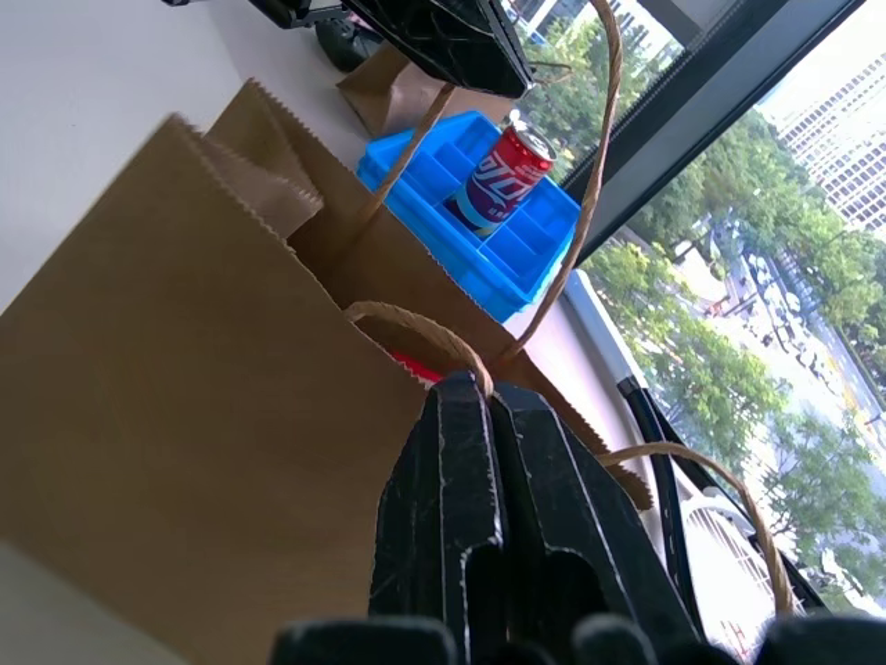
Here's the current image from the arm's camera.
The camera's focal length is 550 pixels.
Q: What's the span of the can along its longest direction? Answer in m. Round it. Return JSON.
A: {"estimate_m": 0.10}
Q: Quick check: width of the can? Answer in m. Round it. Return JSON.
A: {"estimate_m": 0.05}
Q: What distance is the can from the camera at? Answer in m. Round it. Return JSON.
A: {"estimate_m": 0.48}
